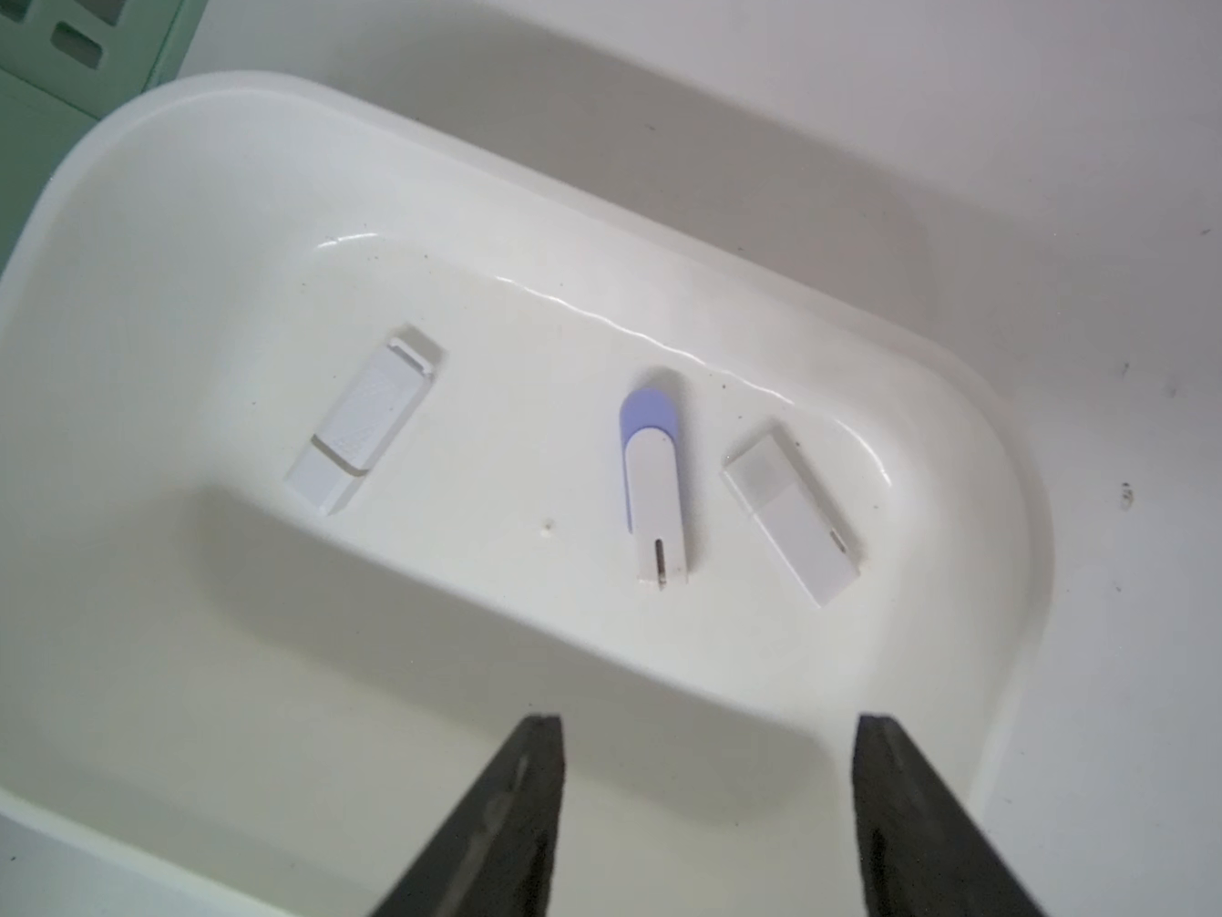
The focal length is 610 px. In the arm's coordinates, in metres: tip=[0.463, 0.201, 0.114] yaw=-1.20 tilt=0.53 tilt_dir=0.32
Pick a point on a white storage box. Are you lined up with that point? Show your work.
White storage box: pixel (7, 387)
Going straight down, the gripper lands at: (681, 594)
Offset right in the picture ≈ -0.170 m
Offset up in the picture ≈ 0.056 m
Picture right, in the arm's axes = (cos(yaw), sin(yaw)) = (cos(-1.20), sin(-1.20)) = (0.362, -0.932)
Picture up, in the arm's axes = (-sin(yaw), cos(yaw)) = (0.932, 0.362)
Move = offset right · picture right + offset up · picture up = -0.170 · (0.362, -0.932) + 0.056 · (0.932, 0.362) = (-0.009, 0.179) m
Target = tip + move = (0.463, 0.201) + (-0.009, 0.179) = (0.454, 0.380) m
Length of the move = √((-0.009)² + 0.179²) = 0.179 m
Lined up (within 0.02 m)? 0.179 ≥ 0.02, so no
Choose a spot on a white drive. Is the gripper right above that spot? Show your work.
White drive: pixel (363, 426)
Going straight down, the gripper lands at: (681, 594)
Offset right in the picture ≈ -0.104 m
Offset up in the picture ≈ 0.049 m
Picture right, in the arm's axes = (cos(yaw), sin(yaw)) = (cos(-1.20), sin(-1.20)) = (0.362, -0.932)
Picture up, in the arm's axes = (-sin(yaw), cos(yaw)) = (0.932, 0.362)
Move = offset right · picture right + offset up · picture up = -0.104 · (0.362, -0.932) + 0.049 · (0.932, 0.362) = (0.008, 0.115) m
Target = tip + move = (0.463, 0.201) + (0.008, 0.115) = (0.471, 0.316) m
Length of the move = √(0.008² + 0.115²) = 0.115 m
Lined up (within 0.02 m)? 0.115 ≥ 0.02, so no
